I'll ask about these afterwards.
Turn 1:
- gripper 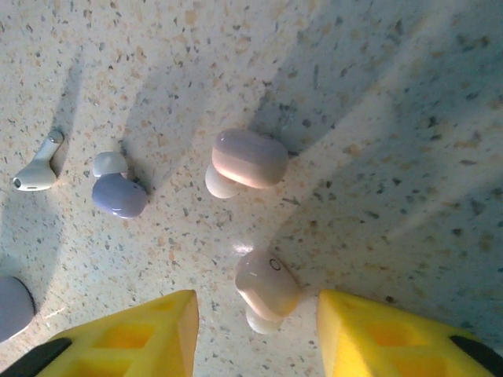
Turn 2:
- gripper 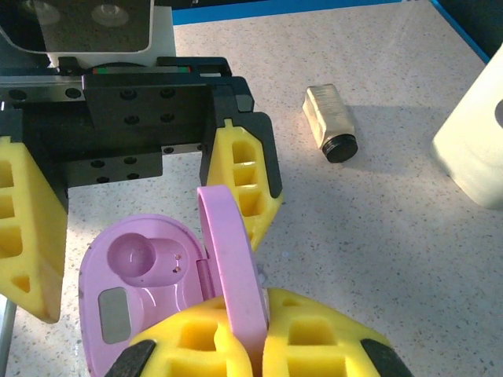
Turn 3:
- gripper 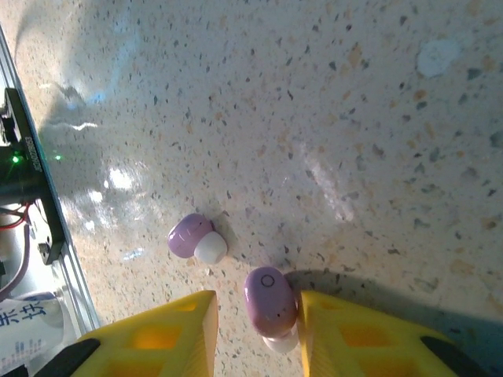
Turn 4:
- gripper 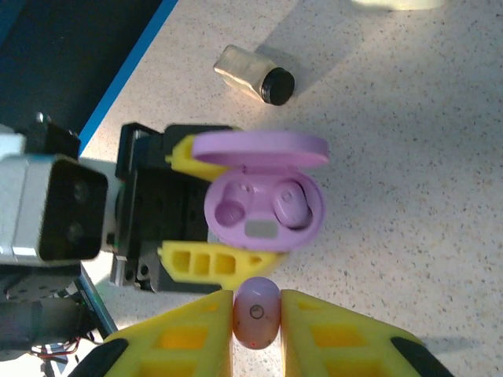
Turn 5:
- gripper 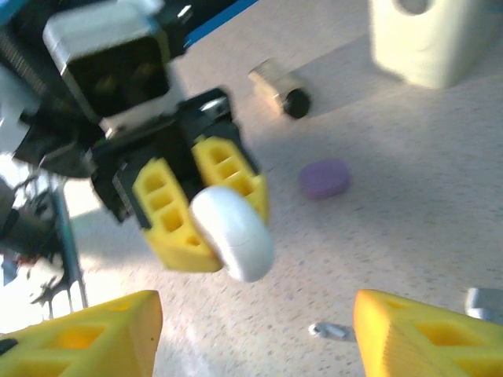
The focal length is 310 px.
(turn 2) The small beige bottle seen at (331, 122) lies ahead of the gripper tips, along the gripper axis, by 31.6 cm.
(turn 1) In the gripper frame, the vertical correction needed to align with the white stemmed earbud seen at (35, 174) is 1.8 cm up.
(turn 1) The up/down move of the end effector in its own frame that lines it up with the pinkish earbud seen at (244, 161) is 4.4 cm up.
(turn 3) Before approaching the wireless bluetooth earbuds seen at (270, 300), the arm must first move 0.4 cm right and 0.2 cm up.
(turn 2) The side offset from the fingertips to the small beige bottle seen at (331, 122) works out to 9.5 cm right.
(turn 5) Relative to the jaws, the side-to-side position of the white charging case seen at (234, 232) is 0.9 cm left.
